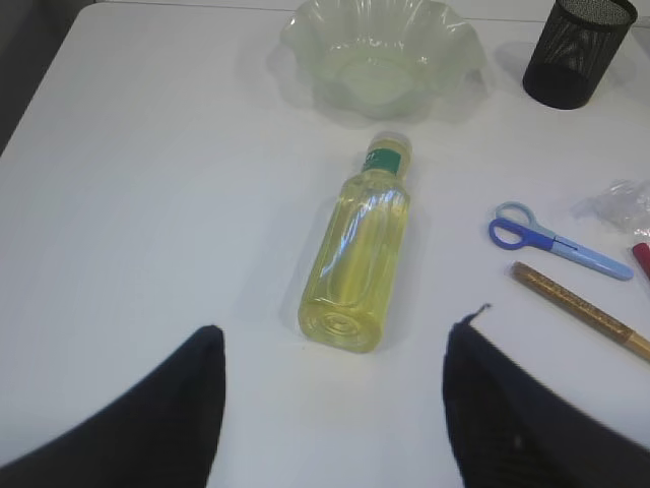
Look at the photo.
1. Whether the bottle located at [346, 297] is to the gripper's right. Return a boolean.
true
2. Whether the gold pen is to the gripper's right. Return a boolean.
true
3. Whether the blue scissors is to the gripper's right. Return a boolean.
true
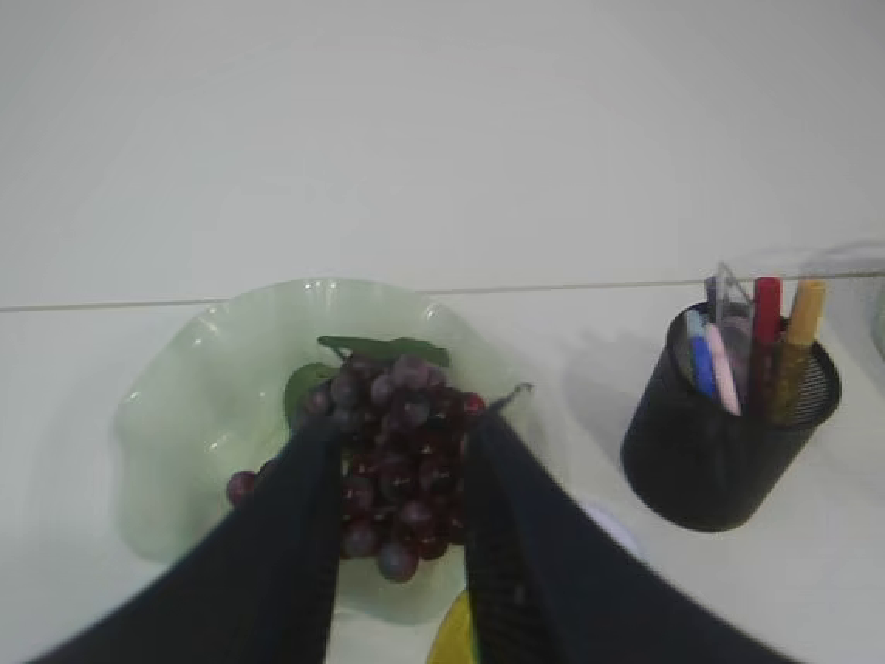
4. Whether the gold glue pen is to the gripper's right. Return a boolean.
true
